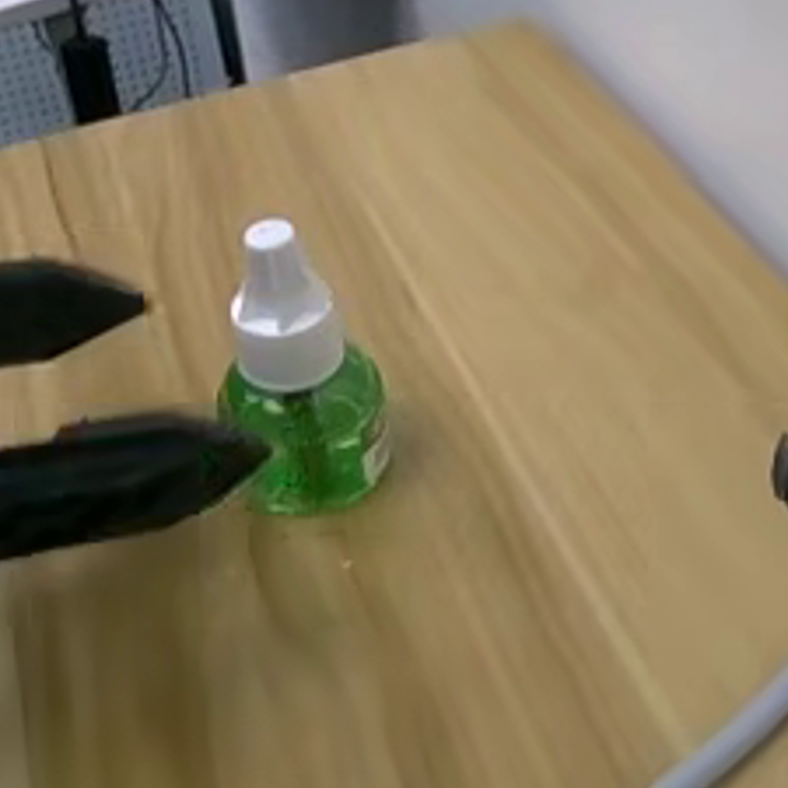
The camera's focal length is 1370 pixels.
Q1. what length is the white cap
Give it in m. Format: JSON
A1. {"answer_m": 0.045}

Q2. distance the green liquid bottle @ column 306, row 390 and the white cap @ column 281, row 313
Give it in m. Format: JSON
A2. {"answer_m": 0.021}

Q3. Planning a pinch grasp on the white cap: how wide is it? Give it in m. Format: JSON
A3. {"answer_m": 0.025}

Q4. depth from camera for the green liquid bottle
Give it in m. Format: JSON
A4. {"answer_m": 0.354}

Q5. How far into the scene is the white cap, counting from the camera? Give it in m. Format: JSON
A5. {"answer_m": 0.348}

